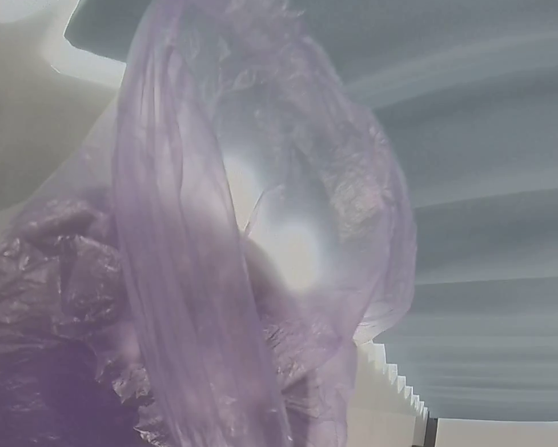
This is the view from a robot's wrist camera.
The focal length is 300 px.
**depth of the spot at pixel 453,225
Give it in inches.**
17.4 in

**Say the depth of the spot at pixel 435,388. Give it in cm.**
117.7 cm

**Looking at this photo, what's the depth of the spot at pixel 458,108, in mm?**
301 mm

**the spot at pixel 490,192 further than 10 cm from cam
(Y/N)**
Y

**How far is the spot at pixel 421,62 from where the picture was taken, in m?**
0.220 m

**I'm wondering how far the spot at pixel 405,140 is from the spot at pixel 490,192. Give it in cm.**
11.2 cm

